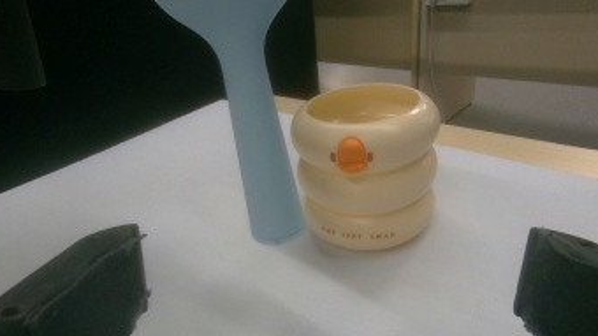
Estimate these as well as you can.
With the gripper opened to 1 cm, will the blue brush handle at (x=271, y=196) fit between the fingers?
No.
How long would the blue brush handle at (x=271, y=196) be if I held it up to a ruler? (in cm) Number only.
10.3
